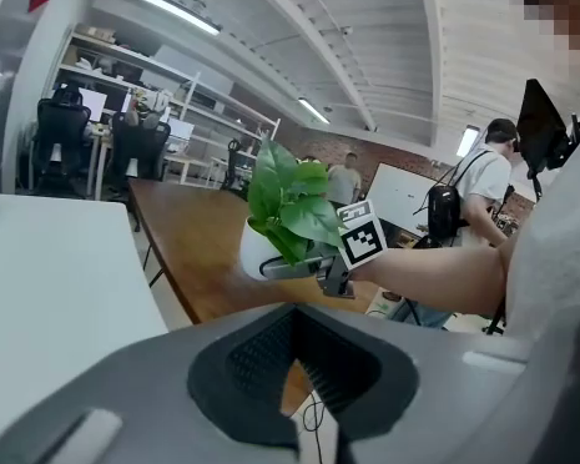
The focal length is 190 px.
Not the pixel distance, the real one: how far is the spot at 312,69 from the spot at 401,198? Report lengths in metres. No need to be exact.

2.8 m.

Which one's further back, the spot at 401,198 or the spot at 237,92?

The spot at 237,92.

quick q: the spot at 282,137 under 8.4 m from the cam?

Yep.

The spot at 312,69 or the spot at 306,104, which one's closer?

The spot at 312,69.

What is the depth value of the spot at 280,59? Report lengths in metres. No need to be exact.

2.7 m.

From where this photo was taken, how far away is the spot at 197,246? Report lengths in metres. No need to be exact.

0.5 m.

